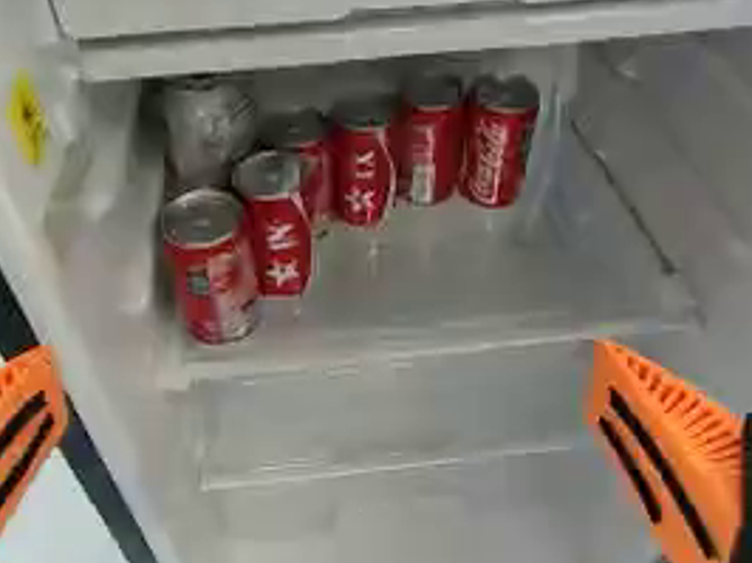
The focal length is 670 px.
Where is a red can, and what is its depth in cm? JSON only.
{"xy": [202, 222], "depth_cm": 43.7}
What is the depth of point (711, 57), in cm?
44.9
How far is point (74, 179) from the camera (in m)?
0.329
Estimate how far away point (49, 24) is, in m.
0.291
